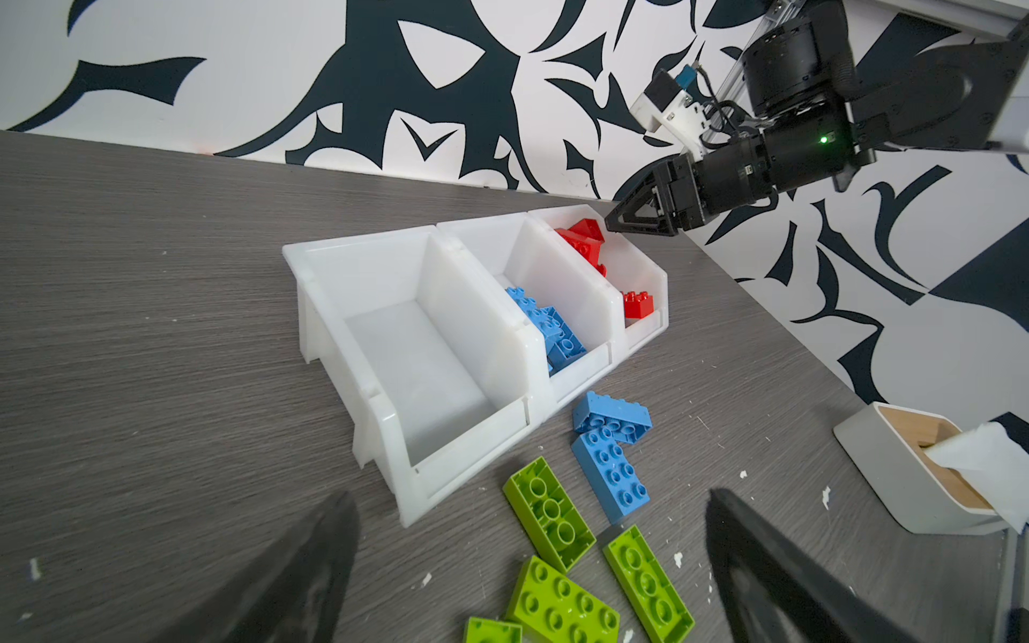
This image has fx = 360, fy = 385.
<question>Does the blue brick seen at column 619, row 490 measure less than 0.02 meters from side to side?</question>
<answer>Nope</answer>
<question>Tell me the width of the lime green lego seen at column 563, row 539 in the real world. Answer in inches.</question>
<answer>1.5 inches</answer>
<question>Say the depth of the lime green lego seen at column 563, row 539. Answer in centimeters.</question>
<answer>24.9 centimeters</answer>
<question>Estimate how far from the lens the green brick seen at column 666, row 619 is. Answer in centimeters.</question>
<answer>24.2 centimeters</answer>
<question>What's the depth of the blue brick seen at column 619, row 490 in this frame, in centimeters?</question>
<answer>28.6 centimeters</answer>
